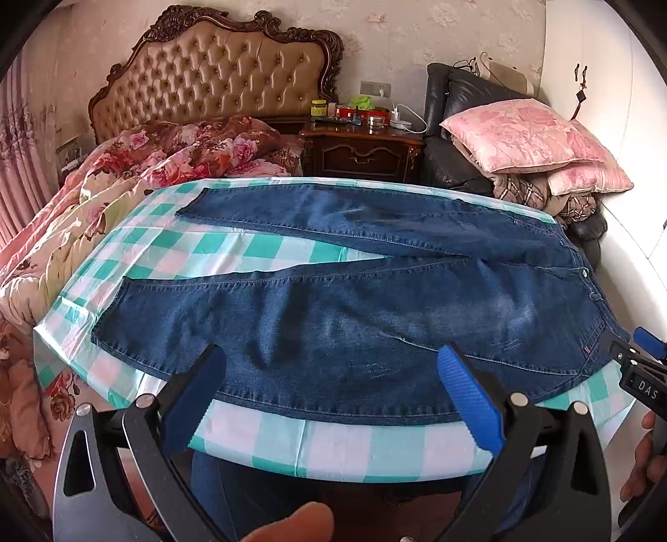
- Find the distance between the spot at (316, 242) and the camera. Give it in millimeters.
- Approximately 433 mm
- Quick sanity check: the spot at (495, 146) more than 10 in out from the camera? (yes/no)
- Yes
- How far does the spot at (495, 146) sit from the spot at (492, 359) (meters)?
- Approximately 0.741 m
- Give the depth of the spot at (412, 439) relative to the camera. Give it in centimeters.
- Approximately 21.5 cm
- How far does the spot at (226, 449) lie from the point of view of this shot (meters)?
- Approximately 0.209 m
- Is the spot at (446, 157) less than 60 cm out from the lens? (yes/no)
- No
